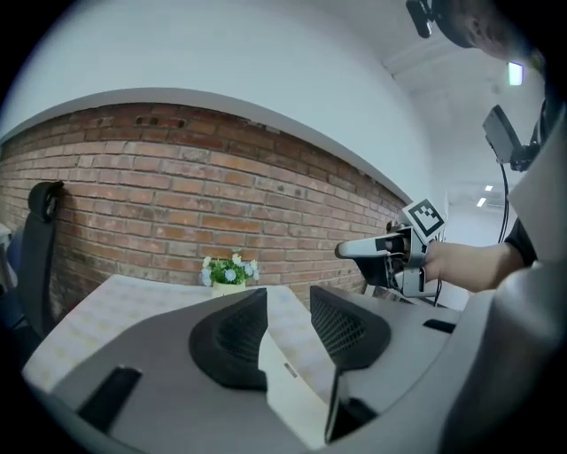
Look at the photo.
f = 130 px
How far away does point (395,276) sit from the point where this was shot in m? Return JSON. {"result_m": 0.172}
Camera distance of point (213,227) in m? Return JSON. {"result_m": 0.473}
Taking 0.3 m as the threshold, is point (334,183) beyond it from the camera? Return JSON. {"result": true}
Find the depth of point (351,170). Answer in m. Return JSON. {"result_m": 0.729}
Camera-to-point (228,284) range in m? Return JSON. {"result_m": 0.426}
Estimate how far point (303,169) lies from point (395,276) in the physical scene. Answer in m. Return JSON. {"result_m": 0.553}
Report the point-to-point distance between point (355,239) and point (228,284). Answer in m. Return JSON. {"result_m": 0.786}
